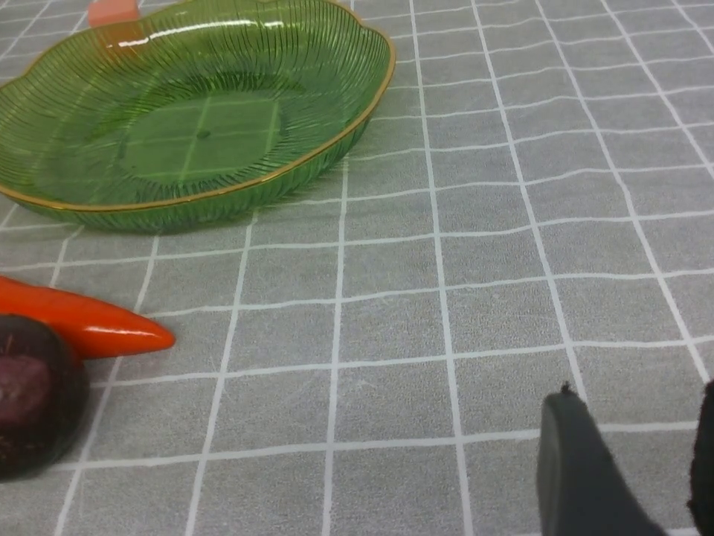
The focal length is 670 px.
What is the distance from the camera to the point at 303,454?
0.251 metres

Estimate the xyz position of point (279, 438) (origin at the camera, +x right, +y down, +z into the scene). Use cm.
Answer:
(-3.0, 6.5, 25.8)

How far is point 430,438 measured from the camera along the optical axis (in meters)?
0.248

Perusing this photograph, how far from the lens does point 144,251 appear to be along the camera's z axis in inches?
13.95

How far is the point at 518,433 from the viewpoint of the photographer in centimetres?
24.5

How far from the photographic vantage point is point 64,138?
0.435 m

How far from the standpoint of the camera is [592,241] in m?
0.316

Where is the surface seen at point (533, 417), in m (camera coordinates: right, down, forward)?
(0.066, 0.055, 0.248)

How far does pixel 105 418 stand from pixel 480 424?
15.1 centimetres

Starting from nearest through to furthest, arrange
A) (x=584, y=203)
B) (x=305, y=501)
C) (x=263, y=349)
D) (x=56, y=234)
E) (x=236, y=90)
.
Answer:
(x=305, y=501) → (x=263, y=349) → (x=584, y=203) → (x=56, y=234) → (x=236, y=90)

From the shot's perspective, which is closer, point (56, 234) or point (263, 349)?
point (263, 349)

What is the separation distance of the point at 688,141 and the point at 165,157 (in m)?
0.305

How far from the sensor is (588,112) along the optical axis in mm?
400

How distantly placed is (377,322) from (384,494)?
82 mm

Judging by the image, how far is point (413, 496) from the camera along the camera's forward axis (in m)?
0.232

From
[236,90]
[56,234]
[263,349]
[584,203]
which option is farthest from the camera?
[236,90]

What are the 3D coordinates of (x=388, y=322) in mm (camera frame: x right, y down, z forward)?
(14, 24, 294)

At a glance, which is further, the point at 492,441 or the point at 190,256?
the point at 190,256

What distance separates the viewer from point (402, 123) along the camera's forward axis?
1.368 feet

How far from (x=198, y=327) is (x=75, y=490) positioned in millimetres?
84

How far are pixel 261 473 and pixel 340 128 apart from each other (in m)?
0.229

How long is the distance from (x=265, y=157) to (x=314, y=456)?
8.49 inches

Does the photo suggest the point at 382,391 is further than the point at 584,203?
No
